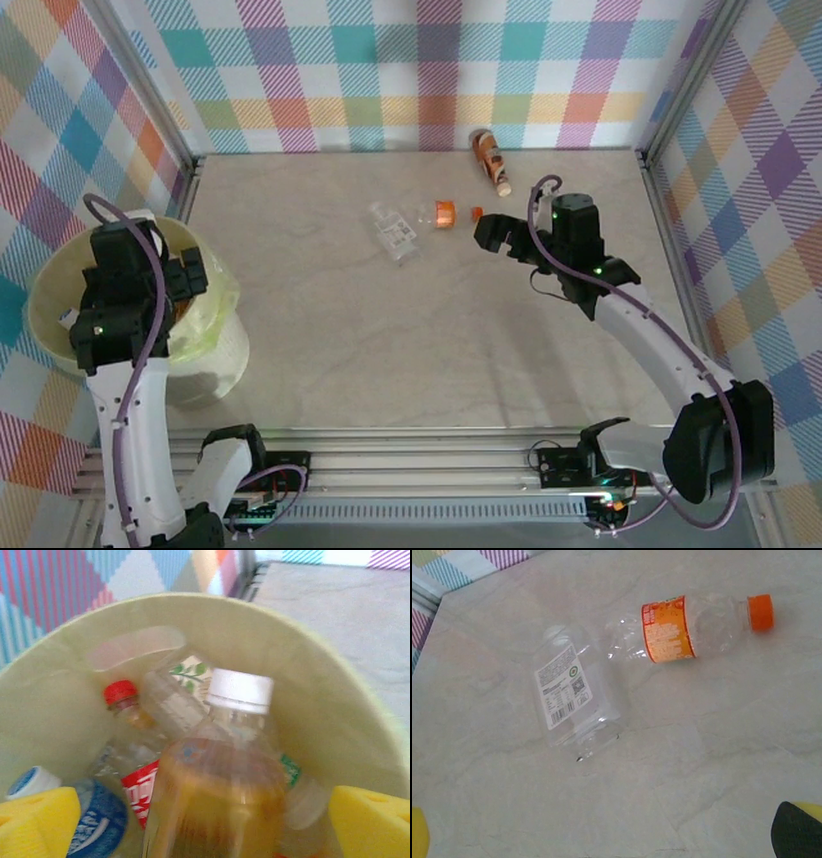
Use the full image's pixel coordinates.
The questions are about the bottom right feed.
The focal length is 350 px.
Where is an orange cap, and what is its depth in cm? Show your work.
Pixel: (760, 613)
Opposite edges: (759, 595), (762, 631)
Apparent span = √((762 - 759)² + (631 - 595)²) = 36 px
Physical span ≈ 3.1 cm
Distance = focal length · physical span / apparent span = 350 · 3.1 / 36 = 30.1 cm
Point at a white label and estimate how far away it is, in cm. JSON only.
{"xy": [572, 695], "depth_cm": 35.8}
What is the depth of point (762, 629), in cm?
30.7
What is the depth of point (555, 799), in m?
0.38
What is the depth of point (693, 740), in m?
0.32
